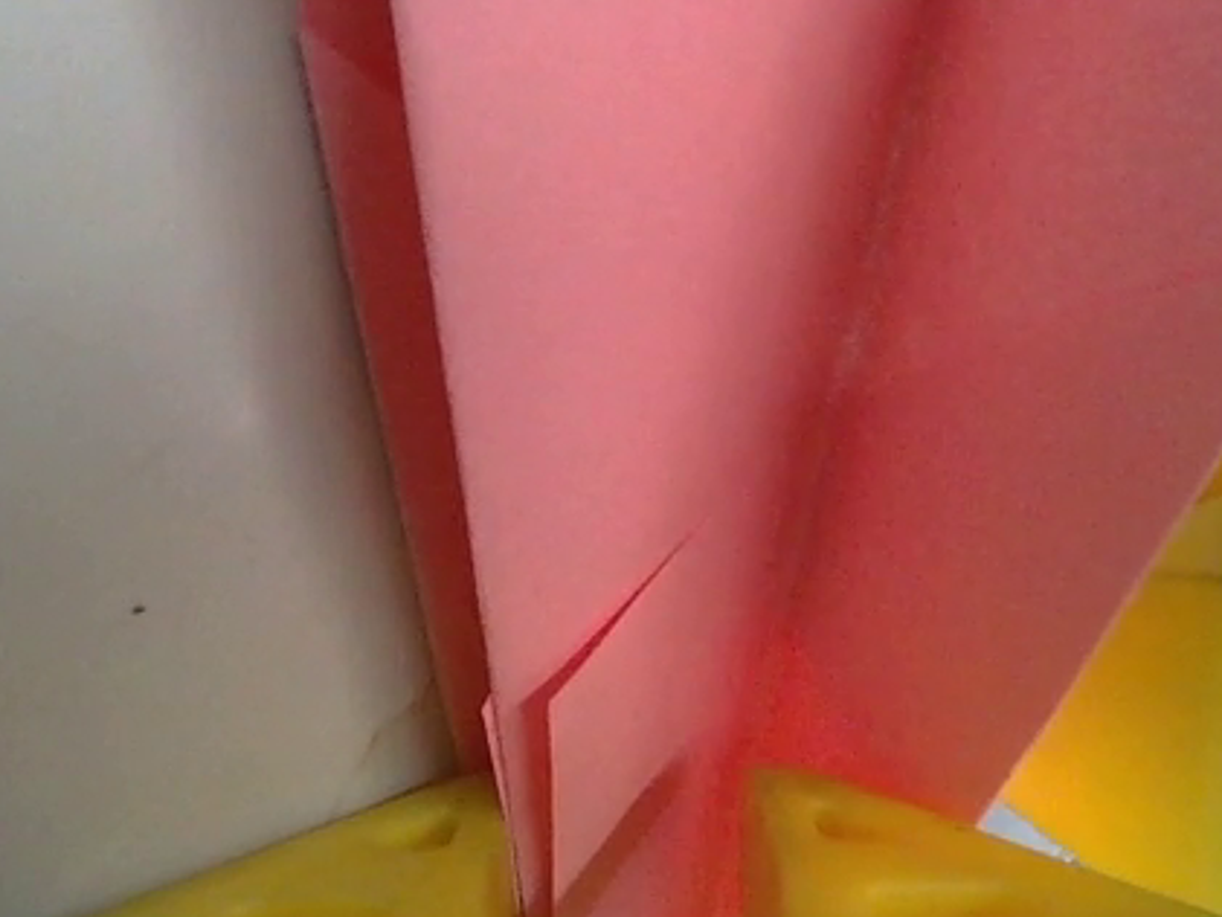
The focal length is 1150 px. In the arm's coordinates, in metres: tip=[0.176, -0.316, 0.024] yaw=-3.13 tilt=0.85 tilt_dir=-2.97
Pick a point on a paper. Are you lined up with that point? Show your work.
Paper: at (849, 288)
Spot straight below the gripper: (636, 826)
Gap right in the image ≈ 0.017 m
Gap up in the image ≈ 0.044 m
Image right, in the arm's axes = (cos(yaw), sin(yaw)) = (cos(-3.13), sin(-3.13)) = (-1.000, -0.012)
Image up, in the arm's axes = (-sin(yaw), cos(yaw)) = (0.012, -1.000)
Move = gap right * image right + gap up * image up = 0.017 * (-1.000, -0.012) + 0.044 * (0.012, -1.000) = (-0.016, -0.044) m
Target = tip + move = (0.176, -0.316) + (-0.016, -0.044) = (0.160, -0.360) m
Distance to move = sqrt((-0.016)^2 + (-0.044)^2) = 0.047 m
Lined up (within 0.02 m)? 0.047 >= 0.02, so no
